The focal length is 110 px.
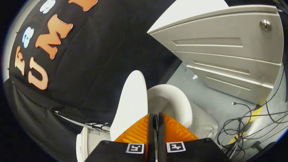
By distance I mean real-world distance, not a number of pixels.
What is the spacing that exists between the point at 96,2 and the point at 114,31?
0.415 m

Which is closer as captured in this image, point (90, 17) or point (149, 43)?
point (90, 17)

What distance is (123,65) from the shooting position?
3.378ft

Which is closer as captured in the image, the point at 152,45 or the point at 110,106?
the point at 152,45

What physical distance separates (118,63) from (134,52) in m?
0.197

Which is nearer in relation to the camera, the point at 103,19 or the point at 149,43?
the point at 103,19

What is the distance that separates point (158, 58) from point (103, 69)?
58.1 centimetres

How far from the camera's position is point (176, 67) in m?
1.242

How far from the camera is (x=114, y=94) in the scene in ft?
3.795

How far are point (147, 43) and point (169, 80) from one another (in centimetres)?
51.1

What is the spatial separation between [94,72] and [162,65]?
2.433 feet

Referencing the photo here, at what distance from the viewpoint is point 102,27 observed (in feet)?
2.563

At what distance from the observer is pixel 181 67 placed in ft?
3.560

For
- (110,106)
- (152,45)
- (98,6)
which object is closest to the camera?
(98,6)

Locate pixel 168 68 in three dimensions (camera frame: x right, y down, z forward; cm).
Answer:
(29.0, -17.3, 121.3)

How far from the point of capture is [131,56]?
3.305 feet

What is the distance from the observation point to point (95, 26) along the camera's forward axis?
754 millimetres

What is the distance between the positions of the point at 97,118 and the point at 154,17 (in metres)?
1.566

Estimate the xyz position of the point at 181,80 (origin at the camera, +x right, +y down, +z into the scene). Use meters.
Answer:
(0.369, -0.003, 0.996)

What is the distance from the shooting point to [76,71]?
89.0 cm

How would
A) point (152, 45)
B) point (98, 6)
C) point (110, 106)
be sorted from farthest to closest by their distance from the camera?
point (110, 106), point (152, 45), point (98, 6)

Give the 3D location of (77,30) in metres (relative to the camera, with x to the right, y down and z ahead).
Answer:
(-0.624, -0.499, 0.707)

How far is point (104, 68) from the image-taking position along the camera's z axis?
3.207 ft
